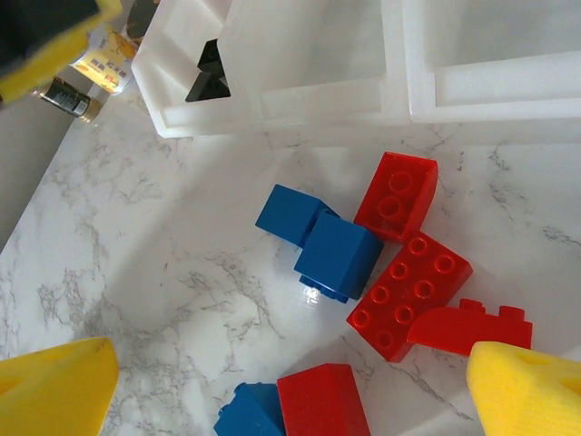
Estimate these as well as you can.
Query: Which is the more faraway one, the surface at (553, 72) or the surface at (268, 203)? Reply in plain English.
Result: Between the surface at (553, 72) and the surface at (268, 203), the one lying at greater depth is the surface at (268, 203).
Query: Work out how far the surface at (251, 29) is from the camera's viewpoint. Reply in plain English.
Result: The range from the camera to the surface at (251, 29) is 254mm.
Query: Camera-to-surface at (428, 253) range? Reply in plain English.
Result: The surface at (428, 253) lies at roughly 183mm from the camera.
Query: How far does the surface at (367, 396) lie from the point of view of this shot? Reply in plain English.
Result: From where the picture was taken, the surface at (367, 396) is about 194mm away.
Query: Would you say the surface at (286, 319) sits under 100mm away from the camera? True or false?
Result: false
